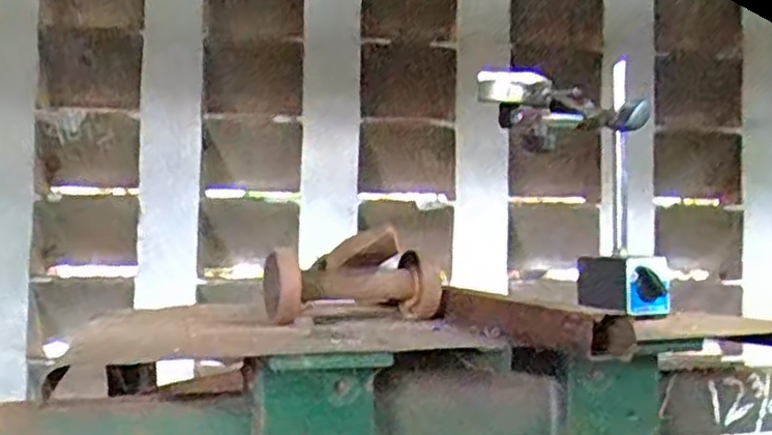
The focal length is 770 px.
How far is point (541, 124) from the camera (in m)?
0.608
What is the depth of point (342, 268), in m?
0.595
